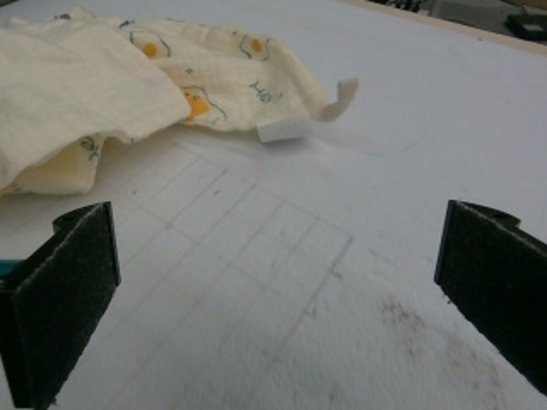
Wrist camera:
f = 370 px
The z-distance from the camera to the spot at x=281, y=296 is 163 mm.
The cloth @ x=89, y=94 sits 196 mm from the camera.
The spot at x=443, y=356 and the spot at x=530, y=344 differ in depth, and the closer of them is the spot at x=530, y=344.
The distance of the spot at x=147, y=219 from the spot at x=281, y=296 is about 78 mm.
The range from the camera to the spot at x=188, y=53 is 252 mm.
